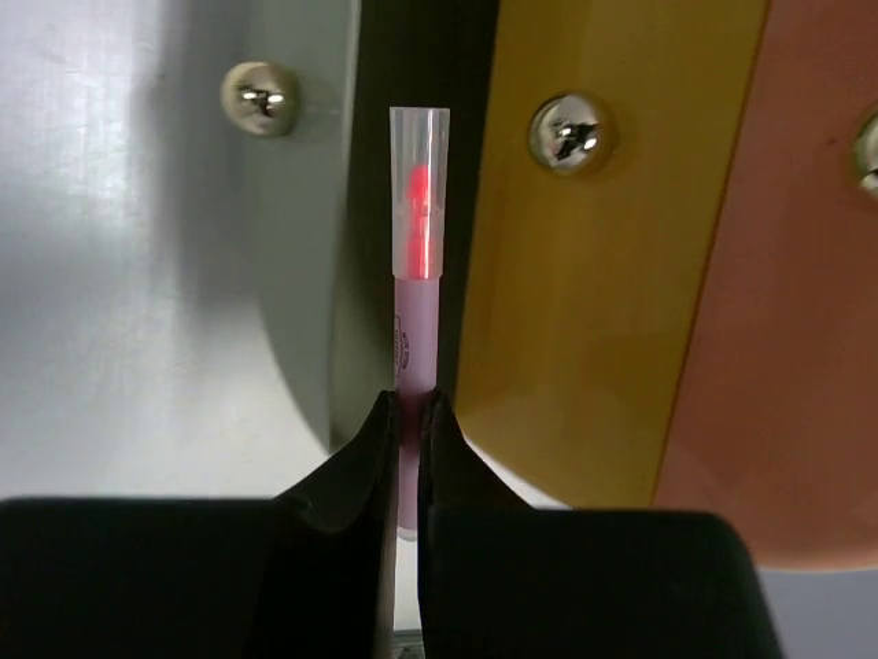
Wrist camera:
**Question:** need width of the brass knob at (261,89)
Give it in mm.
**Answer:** 22 mm

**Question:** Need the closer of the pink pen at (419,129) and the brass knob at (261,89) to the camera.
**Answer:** the pink pen

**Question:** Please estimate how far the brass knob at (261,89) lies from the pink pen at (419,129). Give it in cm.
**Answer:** 7.3 cm

